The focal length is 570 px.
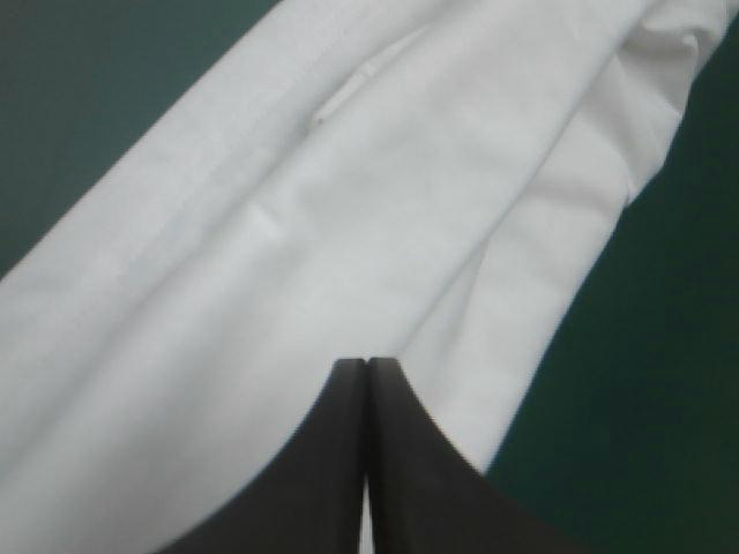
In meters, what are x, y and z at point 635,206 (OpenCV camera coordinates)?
(0.124, -0.020, 0.264)

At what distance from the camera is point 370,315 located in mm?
198

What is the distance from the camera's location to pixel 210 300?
0.573 ft

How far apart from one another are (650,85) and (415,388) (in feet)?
0.628

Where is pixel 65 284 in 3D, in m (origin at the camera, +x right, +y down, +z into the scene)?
(-0.082, 0.010, 0.158)

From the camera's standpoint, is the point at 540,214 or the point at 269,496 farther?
the point at 540,214

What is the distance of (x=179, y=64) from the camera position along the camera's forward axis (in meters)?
0.179

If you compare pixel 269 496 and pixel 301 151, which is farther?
pixel 301 151

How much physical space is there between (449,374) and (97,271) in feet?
0.405

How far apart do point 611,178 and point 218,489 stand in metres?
0.206

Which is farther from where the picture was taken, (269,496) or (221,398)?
(221,398)

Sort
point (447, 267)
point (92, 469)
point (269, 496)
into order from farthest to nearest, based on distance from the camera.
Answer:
point (447, 267)
point (92, 469)
point (269, 496)

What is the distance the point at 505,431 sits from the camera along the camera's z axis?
218 millimetres

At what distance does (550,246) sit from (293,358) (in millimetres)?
120

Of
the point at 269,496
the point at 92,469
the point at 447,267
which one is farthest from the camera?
the point at 447,267

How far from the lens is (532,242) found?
236mm

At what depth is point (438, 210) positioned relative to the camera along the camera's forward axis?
0.707 ft

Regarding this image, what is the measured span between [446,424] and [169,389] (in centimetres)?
9.8

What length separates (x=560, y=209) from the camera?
24.4 centimetres

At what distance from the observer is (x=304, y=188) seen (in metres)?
0.192

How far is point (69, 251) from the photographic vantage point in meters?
0.159

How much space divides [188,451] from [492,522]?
12.5 centimetres

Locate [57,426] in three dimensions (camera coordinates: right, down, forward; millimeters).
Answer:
(-82, 47, 153)
